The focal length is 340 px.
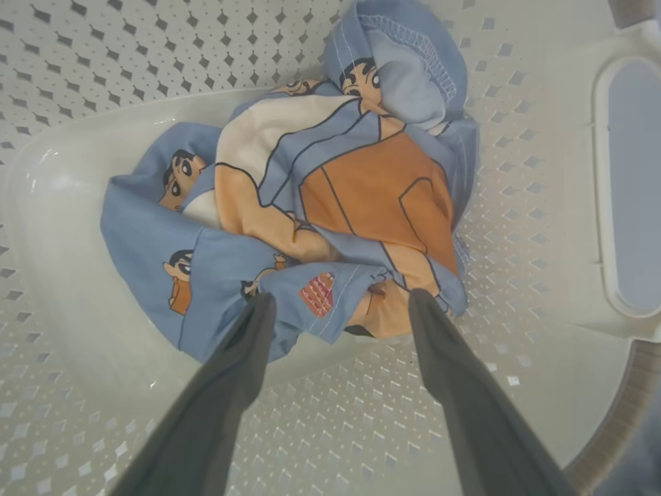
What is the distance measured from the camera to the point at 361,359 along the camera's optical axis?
0.728ft

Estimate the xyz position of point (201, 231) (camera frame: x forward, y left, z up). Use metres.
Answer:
(0.175, 0.065, 0.008)

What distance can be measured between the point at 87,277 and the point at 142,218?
57 mm

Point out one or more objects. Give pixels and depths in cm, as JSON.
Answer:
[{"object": "basket", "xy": [15, 83], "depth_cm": 13.1}]

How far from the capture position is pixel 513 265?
178 mm

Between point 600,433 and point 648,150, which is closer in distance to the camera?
point 600,433

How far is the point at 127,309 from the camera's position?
8.24 inches

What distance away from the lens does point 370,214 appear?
0.17 meters

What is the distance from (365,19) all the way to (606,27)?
9.5cm

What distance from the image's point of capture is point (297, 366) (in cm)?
22.5

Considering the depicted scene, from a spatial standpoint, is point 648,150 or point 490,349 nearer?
point 490,349

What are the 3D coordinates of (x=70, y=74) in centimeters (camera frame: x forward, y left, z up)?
(14.0, 10.8, 7.3)

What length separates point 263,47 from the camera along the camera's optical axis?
0.16 m

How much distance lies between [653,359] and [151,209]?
0.24 metres

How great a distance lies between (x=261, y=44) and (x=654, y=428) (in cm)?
54.5

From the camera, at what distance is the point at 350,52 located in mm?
160

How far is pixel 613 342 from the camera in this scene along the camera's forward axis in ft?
0.44

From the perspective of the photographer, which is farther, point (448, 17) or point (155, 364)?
point (155, 364)
